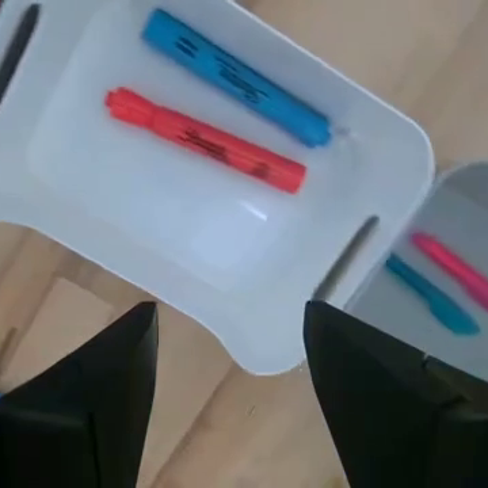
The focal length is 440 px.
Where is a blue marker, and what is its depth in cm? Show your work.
Pixel: (235, 77)
Edges: (230, 95), (249, 66)
Size in pixels = sqrt((249 - 230)^2 + (95 - 66)^2) = 35 px
Physical size: about 1.8 cm
Distance = focal length * physical size / size in pixels = 440 * 1.8 / 35 = 22.6 cm
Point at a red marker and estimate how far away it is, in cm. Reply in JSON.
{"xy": [205, 140], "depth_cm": 24.8}
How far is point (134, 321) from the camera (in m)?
0.092
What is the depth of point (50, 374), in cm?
6.8
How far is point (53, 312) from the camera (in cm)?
29.7
